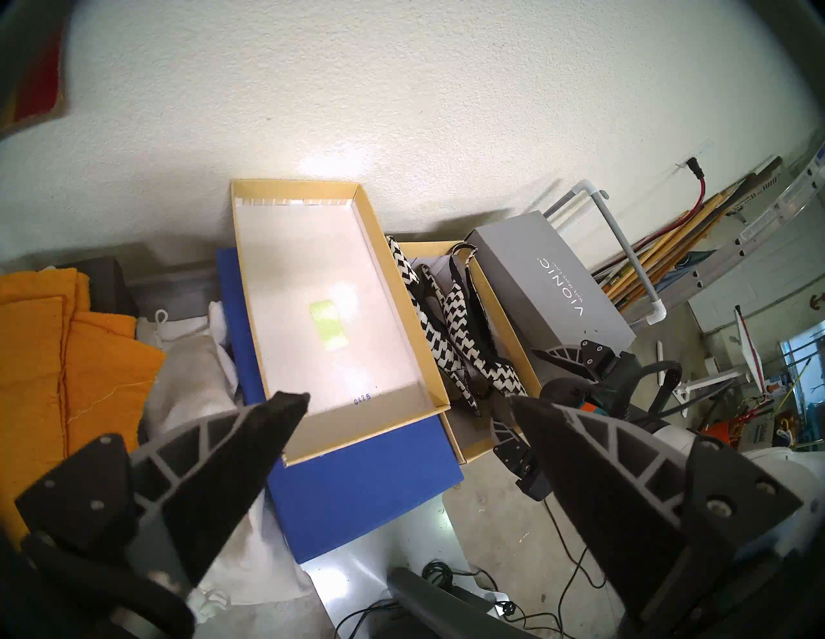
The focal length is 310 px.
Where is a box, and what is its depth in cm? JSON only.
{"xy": [333, 320], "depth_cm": 31.2}
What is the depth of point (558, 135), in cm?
43.2
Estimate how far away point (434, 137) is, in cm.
35.6
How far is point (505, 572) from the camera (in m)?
1.229
